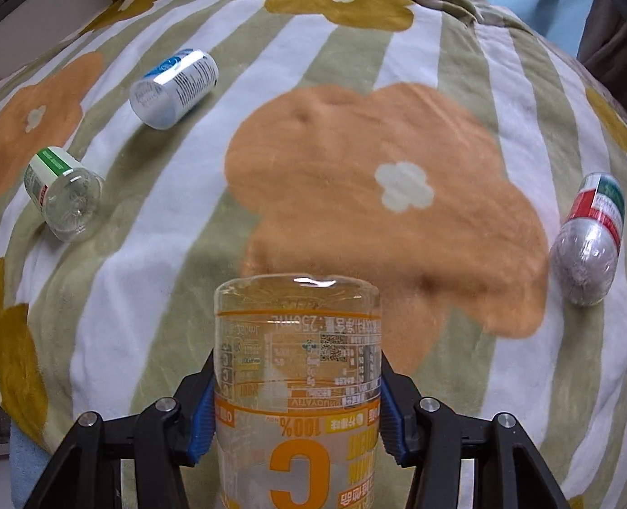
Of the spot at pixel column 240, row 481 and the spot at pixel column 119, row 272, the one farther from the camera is the spot at pixel column 119, row 272.
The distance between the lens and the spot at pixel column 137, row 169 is 20.9 cm.
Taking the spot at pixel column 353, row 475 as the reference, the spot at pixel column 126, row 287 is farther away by 9.3 cm.
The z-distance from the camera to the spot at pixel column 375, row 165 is 20.1 cm.
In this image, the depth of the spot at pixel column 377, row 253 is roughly 17.4 cm.
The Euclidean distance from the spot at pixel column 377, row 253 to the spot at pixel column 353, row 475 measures 13.0 cm.
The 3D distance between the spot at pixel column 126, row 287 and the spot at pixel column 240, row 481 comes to 15.2 cm.
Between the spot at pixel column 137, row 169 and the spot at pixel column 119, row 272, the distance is 10.4 cm.
